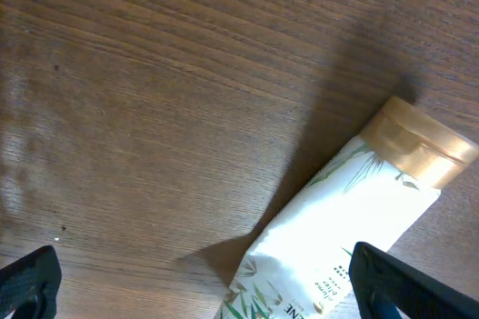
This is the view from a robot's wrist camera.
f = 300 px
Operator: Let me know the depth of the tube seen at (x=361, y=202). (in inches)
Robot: Its depth is about 6.1 in.
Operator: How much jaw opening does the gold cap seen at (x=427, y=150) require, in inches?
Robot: Around 1.0 in, I'd say.
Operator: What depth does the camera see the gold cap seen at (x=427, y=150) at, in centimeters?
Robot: Maybe 13.4 cm.
